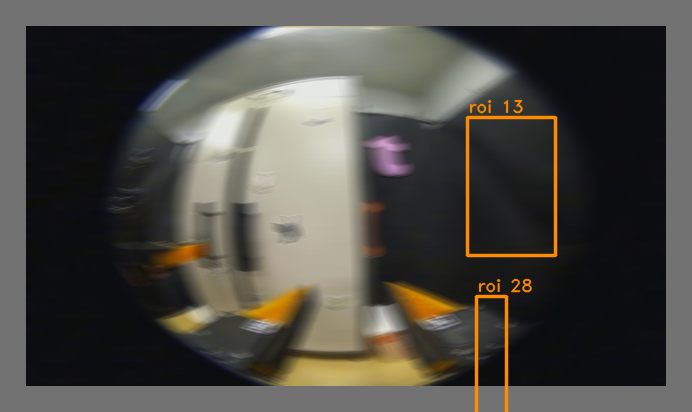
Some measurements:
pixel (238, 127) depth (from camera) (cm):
30.6
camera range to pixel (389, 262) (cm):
71.4
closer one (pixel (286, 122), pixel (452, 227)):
pixel (286, 122)
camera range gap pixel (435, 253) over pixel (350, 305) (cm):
42.5
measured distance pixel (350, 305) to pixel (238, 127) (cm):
57.7
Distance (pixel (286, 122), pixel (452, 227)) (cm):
89.1
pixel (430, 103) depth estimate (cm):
131.7
